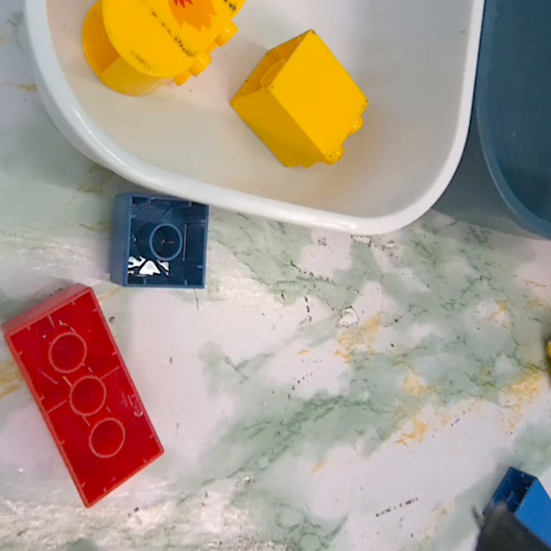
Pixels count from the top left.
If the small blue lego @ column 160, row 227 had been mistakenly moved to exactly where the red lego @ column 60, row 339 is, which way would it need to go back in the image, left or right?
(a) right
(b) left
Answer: a
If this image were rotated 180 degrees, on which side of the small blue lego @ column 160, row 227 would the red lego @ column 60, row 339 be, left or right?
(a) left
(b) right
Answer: b
